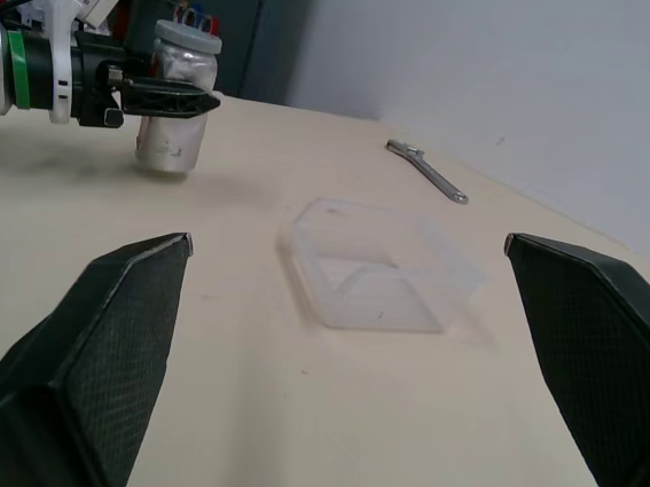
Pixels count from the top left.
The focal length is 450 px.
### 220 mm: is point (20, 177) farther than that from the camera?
yes

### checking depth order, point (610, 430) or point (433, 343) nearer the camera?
point (610, 430)

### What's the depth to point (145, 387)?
76 mm

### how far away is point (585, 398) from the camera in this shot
73 mm

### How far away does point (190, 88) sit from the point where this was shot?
335 mm

